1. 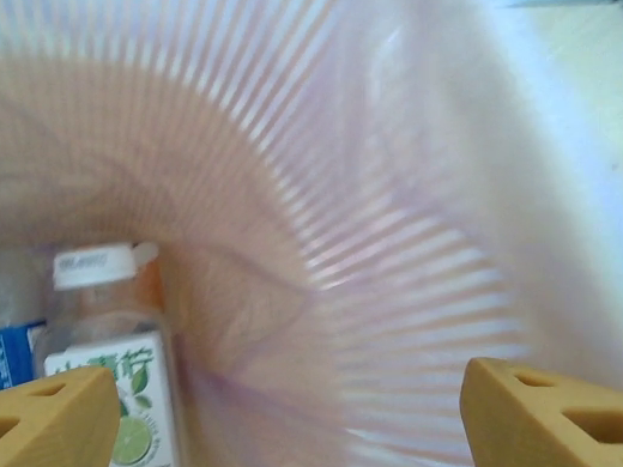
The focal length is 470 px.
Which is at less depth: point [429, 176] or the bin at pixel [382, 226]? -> Point [429, 176]
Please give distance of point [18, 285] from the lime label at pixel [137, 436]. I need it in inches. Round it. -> 4 in
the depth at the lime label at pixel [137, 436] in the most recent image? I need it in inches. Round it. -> 9 in
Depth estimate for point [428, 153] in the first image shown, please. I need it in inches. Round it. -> 5 in
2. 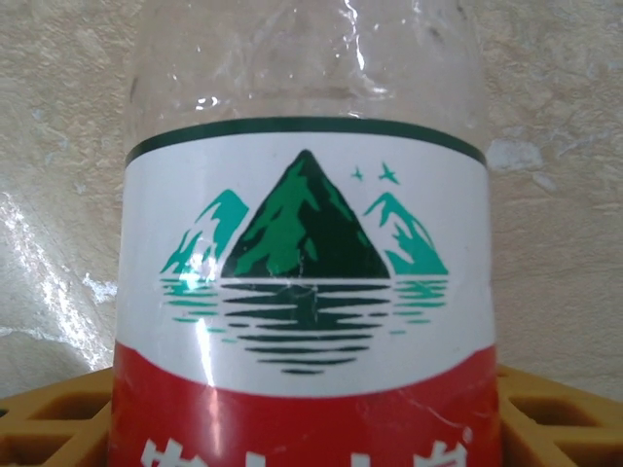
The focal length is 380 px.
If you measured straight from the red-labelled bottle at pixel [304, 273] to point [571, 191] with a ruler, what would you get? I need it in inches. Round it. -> 3 in
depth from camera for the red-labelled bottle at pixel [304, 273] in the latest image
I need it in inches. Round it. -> 2 in
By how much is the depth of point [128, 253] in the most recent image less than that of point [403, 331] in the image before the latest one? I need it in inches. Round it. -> 4 in
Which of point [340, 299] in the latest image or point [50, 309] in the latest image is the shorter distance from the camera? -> Point [340, 299] in the latest image
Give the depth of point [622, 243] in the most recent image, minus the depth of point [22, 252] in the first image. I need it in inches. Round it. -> -7 in
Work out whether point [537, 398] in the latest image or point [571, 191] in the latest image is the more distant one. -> Point [571, 191] in the latest image
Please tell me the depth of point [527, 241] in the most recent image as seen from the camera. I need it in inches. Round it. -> 4 in
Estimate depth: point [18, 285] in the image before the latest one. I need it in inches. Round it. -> 10 in
